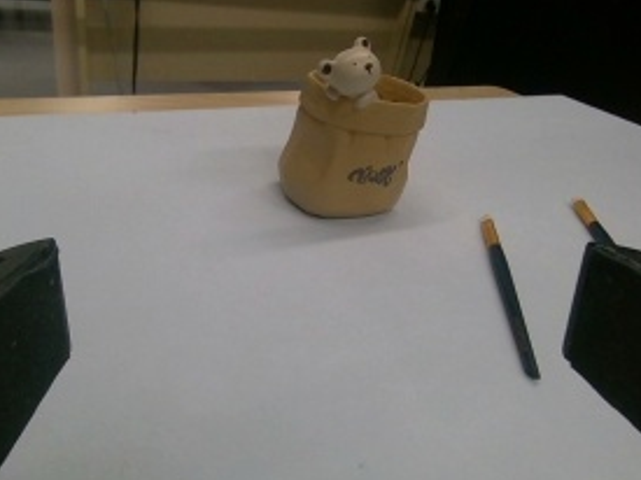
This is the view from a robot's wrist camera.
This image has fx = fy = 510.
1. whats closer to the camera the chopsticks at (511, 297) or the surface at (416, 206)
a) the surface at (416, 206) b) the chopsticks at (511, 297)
b)
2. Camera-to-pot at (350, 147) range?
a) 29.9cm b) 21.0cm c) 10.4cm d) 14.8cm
a)
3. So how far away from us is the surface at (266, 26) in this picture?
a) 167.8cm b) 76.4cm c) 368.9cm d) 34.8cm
a)
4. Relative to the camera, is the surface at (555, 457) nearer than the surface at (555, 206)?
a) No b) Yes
b)
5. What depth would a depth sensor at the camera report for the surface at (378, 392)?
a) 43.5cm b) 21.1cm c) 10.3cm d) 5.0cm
b)
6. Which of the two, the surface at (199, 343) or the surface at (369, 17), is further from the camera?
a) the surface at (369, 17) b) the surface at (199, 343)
a)
